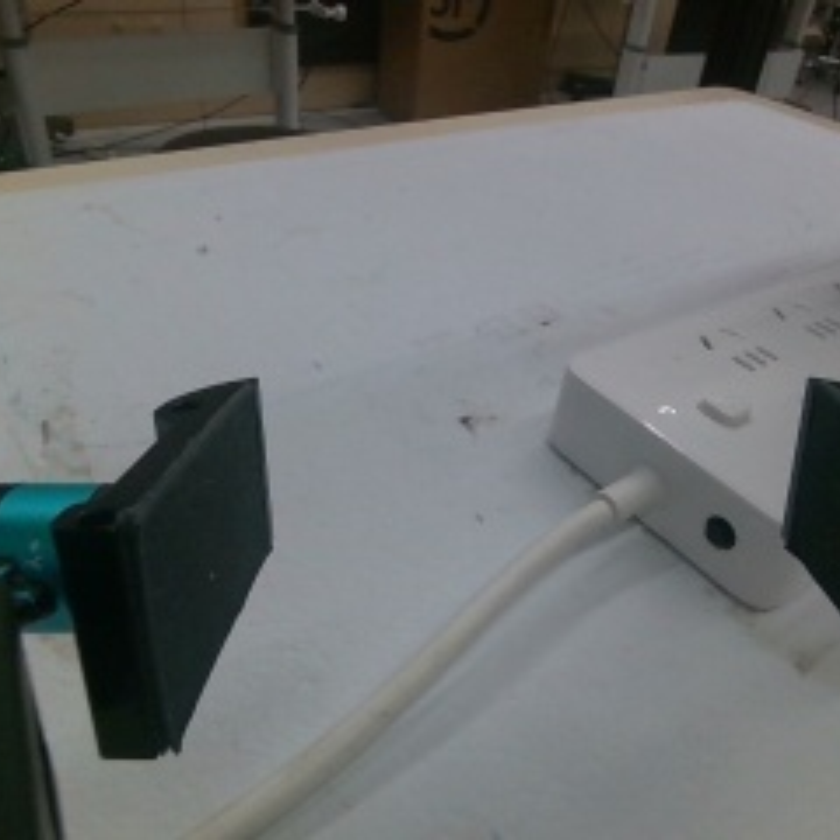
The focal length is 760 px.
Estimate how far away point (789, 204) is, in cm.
45.0
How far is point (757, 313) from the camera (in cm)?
26.7
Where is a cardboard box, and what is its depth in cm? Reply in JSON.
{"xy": [463, 47], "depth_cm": 250.1}
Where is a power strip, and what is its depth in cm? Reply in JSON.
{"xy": [680, 397], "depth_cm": 21.9}
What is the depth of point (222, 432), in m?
0.090
